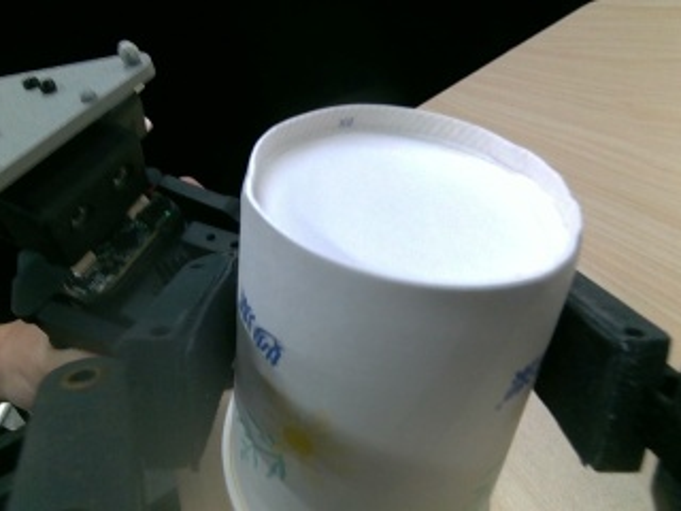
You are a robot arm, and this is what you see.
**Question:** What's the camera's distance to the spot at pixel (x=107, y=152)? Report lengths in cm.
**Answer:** 13.4

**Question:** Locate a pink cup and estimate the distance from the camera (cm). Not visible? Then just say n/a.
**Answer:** n/a

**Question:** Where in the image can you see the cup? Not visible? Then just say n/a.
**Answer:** (x=392, y=320)

